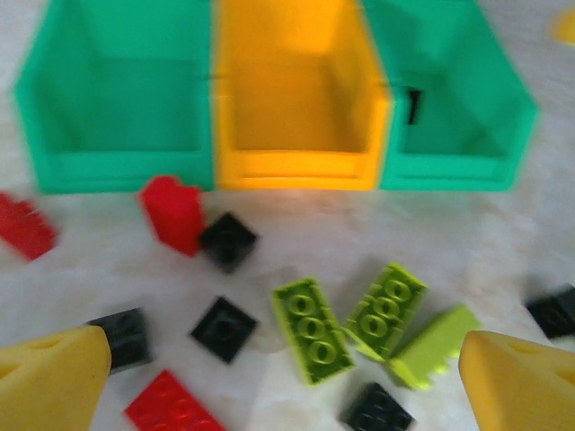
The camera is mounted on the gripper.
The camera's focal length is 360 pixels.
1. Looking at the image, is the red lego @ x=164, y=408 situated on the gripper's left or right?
left
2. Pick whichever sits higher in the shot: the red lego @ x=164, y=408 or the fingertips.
the fingertips
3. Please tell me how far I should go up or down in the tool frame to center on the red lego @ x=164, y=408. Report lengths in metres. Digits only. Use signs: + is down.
0.109
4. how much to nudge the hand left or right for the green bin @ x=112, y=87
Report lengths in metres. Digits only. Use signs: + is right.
-0.158
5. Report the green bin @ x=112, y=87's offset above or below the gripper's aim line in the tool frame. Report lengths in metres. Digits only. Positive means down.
-0.039
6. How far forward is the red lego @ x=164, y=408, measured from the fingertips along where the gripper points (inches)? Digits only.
2.3
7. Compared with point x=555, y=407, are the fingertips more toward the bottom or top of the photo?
top
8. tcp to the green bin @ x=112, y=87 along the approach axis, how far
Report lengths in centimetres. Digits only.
27.1
